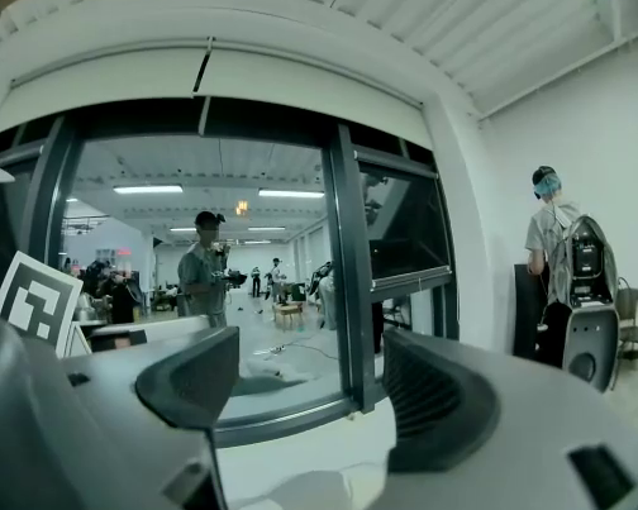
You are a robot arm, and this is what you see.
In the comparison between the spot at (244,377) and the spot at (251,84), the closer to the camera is the spot at (251,84).
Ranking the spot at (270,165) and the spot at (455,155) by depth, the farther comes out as the spot at (270,165).
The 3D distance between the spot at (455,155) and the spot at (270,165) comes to 242.1 cm.
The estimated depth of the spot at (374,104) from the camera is 107.4 cm.
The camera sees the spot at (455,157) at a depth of 117.6 cm.
